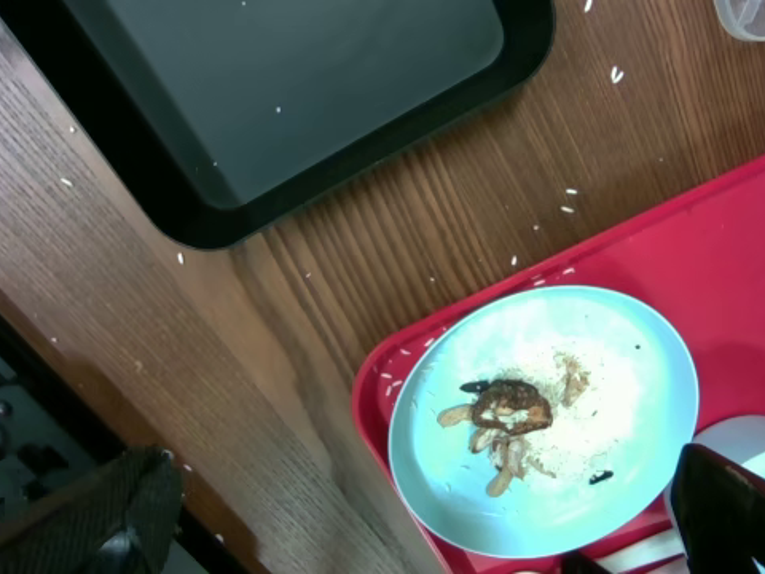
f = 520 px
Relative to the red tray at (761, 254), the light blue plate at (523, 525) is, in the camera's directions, 13.4cm to the left, 17.4cm down and 3.2cm forward.
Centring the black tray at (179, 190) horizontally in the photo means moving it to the right.
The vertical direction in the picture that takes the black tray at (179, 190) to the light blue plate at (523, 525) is down.
